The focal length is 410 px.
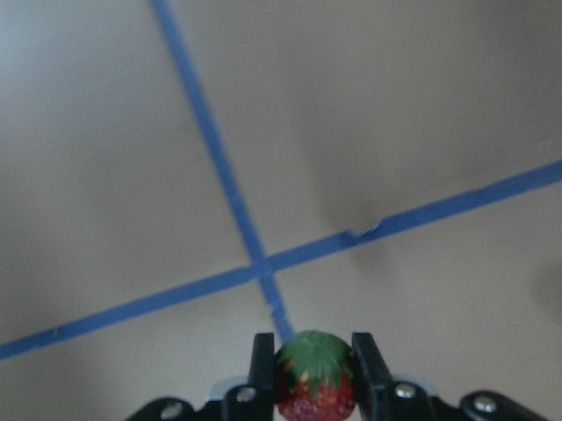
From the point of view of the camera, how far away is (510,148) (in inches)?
8.00

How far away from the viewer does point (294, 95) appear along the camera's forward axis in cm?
21.6

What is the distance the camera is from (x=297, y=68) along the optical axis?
0.705 ft

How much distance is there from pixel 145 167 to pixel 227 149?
0.05 metres

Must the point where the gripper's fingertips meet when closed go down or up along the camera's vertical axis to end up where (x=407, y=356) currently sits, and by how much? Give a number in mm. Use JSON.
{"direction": "down", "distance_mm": 21}

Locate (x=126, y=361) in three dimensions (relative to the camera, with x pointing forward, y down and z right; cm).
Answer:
(24.7, 9.1, -9.5)

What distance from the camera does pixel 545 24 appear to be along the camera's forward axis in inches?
7.69

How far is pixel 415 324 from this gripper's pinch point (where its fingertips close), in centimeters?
8.3

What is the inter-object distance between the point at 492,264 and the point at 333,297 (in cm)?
8.4

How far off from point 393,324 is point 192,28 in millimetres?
194

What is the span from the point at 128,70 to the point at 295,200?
11.9 centimetres

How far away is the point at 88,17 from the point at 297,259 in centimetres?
18.0

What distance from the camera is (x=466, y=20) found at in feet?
0.66

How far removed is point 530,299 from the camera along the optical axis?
0.21 m

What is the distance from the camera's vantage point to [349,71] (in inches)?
8.32

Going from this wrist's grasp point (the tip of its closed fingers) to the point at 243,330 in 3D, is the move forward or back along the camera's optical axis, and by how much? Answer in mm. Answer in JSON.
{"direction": "forward", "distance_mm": 73}

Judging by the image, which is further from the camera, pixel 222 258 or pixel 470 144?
pixel 222 258

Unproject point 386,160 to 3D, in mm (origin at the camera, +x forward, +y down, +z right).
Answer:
(213, -27, 55)

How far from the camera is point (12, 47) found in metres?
0.24

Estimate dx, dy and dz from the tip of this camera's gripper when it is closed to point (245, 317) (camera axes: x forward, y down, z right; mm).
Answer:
(72, 2, -33)

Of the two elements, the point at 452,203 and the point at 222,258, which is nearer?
the point at 452,203

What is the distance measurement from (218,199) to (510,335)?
0.17 metres

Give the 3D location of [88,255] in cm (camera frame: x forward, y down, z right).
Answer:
(24.4, 2.6, -11.6)

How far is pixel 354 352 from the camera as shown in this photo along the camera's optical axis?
0.486ft

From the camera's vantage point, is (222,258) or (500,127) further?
(222,258)
